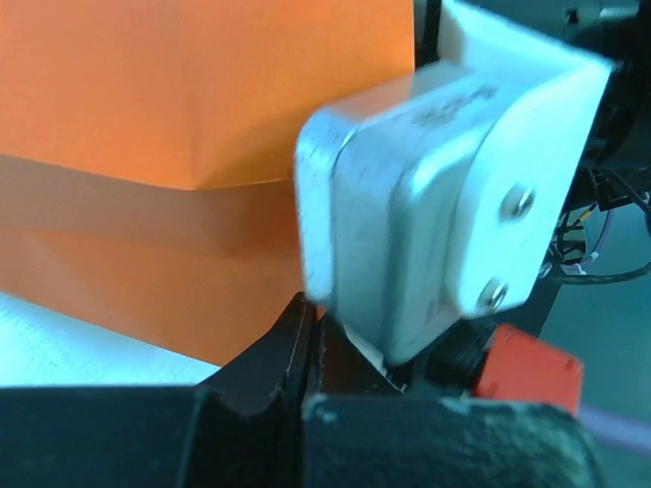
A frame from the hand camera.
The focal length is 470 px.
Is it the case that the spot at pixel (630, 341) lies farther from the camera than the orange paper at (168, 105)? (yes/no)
Yes
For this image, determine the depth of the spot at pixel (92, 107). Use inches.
4.1 in
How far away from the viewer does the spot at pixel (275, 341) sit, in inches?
4.0 in
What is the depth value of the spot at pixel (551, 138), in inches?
3.1 in
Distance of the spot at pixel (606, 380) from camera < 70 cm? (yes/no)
Yes
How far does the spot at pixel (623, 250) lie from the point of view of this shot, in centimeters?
61.2 cm
